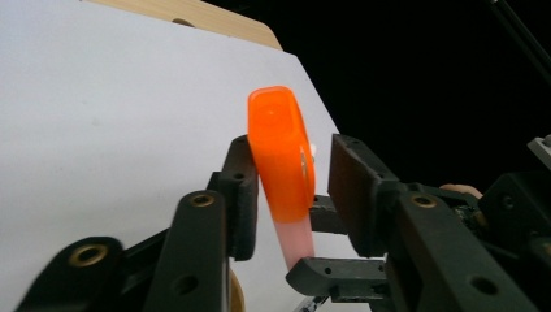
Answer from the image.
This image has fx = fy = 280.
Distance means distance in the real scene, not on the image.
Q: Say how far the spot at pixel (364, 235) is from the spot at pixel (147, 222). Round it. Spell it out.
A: eight inches
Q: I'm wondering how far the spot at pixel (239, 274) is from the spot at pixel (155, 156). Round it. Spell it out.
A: five inches
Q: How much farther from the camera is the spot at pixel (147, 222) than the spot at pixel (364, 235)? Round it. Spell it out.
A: six inches
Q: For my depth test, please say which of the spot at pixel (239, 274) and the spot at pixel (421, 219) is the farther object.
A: the spot at pixel (239, 274)
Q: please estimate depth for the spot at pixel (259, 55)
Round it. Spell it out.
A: nineteen inches
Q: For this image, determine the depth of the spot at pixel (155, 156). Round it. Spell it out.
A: ten inches
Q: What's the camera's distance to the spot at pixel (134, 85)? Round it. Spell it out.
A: eleven inches
